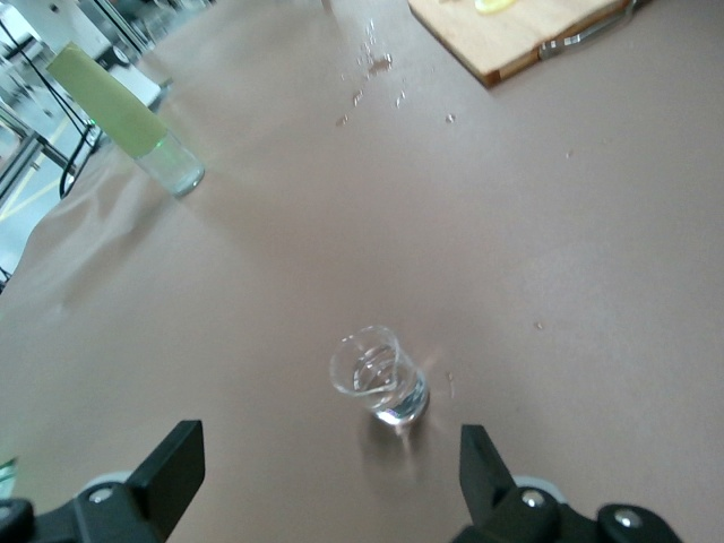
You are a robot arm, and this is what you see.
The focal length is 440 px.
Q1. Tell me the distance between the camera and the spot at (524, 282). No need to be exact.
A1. 0.32 m

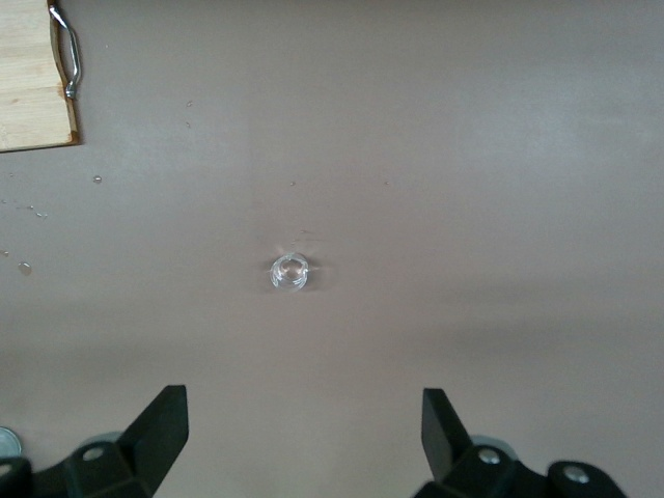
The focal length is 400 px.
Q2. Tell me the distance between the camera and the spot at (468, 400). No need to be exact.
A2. 0.62 m

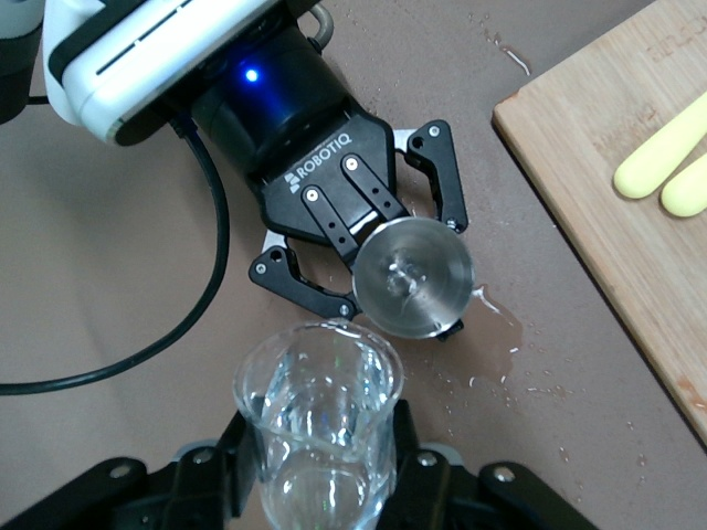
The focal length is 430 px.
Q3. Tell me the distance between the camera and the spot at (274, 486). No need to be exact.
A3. 0.13 m

